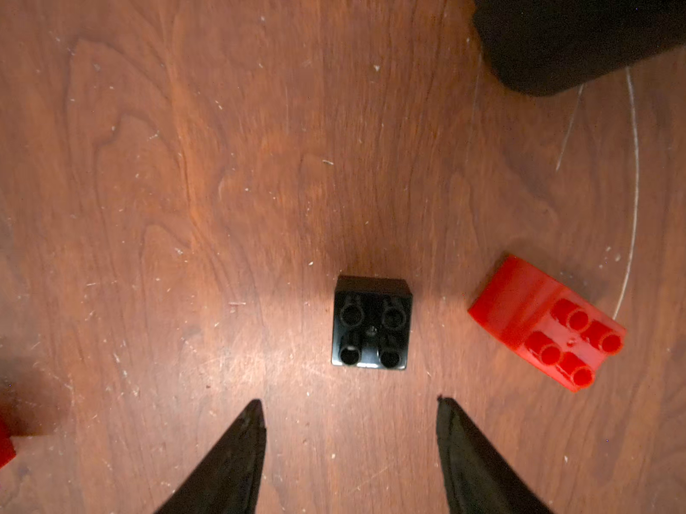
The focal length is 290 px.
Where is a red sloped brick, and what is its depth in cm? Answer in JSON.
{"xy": [544, 323], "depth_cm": 11.9}
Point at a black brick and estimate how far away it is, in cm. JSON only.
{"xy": [371, 327], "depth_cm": 11.9}
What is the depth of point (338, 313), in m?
0.12
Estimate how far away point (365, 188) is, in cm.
12.7
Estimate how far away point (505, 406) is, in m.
0.15
